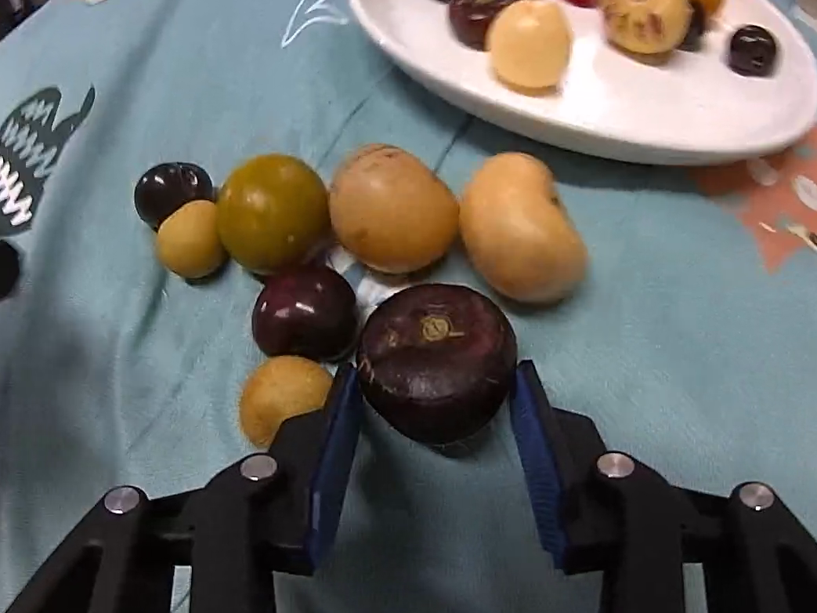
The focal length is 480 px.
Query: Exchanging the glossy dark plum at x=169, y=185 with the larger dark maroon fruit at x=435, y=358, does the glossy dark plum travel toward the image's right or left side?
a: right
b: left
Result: a: right
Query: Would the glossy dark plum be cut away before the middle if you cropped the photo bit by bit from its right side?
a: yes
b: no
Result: b: no
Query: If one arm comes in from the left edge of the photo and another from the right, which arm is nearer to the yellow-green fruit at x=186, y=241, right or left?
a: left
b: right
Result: a: left
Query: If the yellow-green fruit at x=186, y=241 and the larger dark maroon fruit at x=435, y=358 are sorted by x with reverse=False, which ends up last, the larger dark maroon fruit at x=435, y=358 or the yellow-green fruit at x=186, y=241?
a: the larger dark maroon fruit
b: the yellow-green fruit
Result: a: the larger dark maroon fruit
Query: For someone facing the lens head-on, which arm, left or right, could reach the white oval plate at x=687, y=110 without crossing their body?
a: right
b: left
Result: b: left
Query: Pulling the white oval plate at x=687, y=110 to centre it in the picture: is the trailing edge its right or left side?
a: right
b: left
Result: a: right
